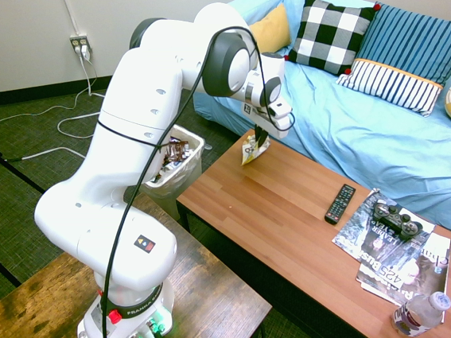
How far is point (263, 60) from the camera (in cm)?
89.3
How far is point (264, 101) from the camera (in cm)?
86.8
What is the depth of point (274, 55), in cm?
89.8
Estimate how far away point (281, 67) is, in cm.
91.3
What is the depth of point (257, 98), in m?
0.86
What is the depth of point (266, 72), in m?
0.87
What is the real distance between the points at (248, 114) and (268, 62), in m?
0.24
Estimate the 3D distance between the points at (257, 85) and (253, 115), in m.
0.23
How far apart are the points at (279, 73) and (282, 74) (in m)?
0.02
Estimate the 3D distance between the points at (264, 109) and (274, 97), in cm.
9.1
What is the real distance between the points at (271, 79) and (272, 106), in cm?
11.9
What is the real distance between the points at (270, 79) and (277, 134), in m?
0.21
